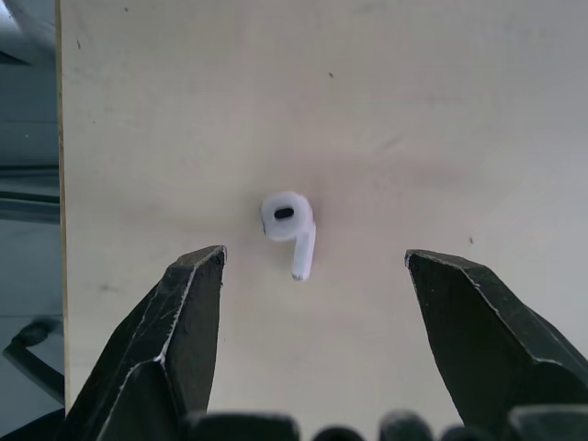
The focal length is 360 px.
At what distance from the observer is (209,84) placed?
0.337 ft

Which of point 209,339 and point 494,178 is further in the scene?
point 494,178

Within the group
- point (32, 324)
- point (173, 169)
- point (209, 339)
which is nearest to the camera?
point (209, 339)

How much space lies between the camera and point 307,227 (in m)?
0.11

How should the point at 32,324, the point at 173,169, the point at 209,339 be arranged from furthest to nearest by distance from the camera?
the point at 32,324 → the point at 173,169 → the point at 209,339

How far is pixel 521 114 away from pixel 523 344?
8.0 cm

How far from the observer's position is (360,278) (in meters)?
0.12

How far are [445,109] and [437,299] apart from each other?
5.8cm

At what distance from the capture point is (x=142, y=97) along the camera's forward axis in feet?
0.34

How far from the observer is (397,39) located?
10.3 centimetres

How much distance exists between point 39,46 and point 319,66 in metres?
0.18

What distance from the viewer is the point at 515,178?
0.380 feet

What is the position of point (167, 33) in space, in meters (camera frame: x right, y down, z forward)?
(-0.035, -0.052, 0.098)

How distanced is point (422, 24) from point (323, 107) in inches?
1.42

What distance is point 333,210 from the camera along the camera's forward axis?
0.12 meters

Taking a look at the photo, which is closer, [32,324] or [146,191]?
[146,191]

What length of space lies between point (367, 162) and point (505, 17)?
0.06 m

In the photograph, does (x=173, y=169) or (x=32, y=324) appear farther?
(x=32, y=324)

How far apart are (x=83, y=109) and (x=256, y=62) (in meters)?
0.05

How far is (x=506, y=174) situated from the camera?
115 millimetres

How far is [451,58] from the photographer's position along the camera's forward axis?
0.345 ft

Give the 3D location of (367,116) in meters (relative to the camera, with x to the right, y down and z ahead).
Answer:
(0.022, -0.032, 0.108)

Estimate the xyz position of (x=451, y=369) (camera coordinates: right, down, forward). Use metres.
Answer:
(0.035, 0.033, 0.080)
